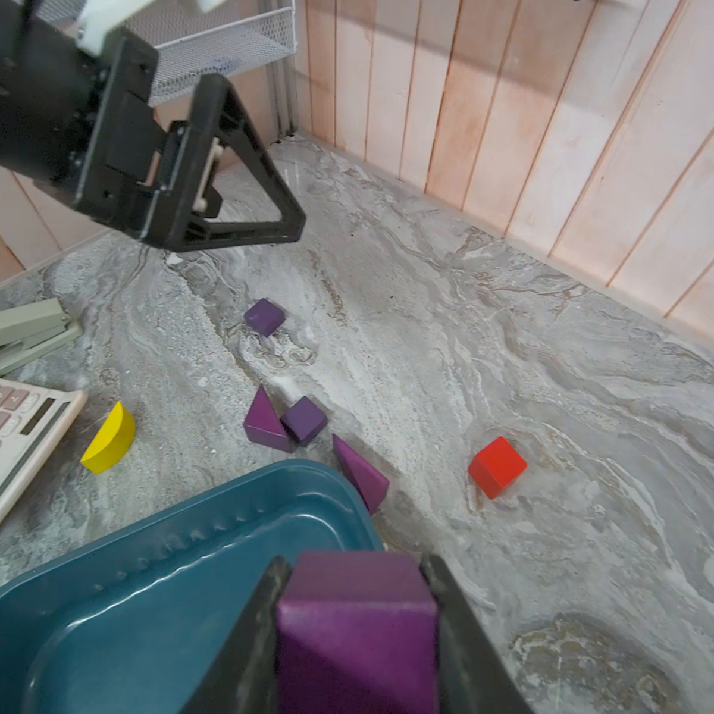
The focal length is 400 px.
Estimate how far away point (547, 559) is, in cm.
30.5
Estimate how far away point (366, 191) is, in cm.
58.4
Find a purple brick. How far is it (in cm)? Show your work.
Position in the image: (356, 611)
Edge pixels: (278, 632), (437, 632)
Size in the image = 437 - 278 = 159 px
Real size: about 2.8 cm
Distance from the camera = focal length * real size / size in the image = 400 * 2.8 / 159 = 7.0 cm
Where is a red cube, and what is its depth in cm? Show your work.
Position in the image: (499, 464)
Edge pixels: (477, 484), (515, 450)
Size in the image = sqrt((515 - 477)^2 + (484 - 450)^2) = 51 px
Real size: about 4.0 cm
Distance from the camera = focal length * real size / size in the image = 400 * 4.0 / 51 = 31.4 cm
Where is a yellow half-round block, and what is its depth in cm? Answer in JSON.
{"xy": [110, 444], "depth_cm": 33.3}
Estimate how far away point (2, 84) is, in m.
0.140
